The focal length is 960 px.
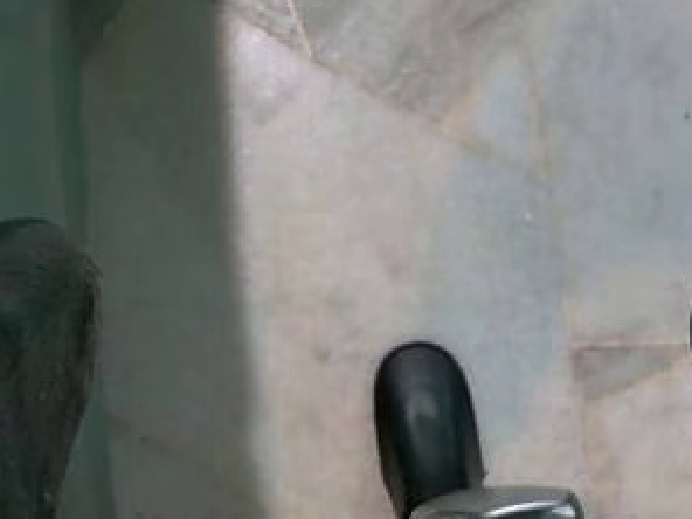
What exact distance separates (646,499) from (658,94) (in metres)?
0.289

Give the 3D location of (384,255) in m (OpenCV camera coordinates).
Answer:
(0.027, -0.003, 0.693)

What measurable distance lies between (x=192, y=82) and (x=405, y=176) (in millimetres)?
170

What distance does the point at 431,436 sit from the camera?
2.136ft

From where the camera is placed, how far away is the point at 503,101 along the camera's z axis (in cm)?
68.7

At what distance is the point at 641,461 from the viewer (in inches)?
27.27

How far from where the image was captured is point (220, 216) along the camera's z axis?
2.282 feet

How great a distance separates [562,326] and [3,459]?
642 millimetres

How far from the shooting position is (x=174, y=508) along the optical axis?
70.3 centimetres

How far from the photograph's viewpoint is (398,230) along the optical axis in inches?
27.24

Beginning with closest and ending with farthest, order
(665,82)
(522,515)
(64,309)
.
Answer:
(64,309) → (522,515) → (665,82)

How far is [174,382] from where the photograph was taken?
2.296 feet

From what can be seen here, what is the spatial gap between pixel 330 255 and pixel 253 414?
0.420 ft

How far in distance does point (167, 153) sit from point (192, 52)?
7.6 cm

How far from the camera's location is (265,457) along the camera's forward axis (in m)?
0.700

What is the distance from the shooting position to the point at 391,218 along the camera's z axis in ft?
2.269

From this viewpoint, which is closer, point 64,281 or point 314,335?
point 64,281

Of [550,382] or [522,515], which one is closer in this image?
[522,515]

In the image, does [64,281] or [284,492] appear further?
[284,492]

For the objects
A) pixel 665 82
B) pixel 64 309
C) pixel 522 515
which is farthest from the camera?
pixel 665 82

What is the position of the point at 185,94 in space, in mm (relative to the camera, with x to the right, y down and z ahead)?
(-118, -120, 694)

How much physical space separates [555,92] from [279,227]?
0.727ft

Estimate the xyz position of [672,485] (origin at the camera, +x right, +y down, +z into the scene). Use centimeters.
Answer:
(23.2, 16.1, 69.3)
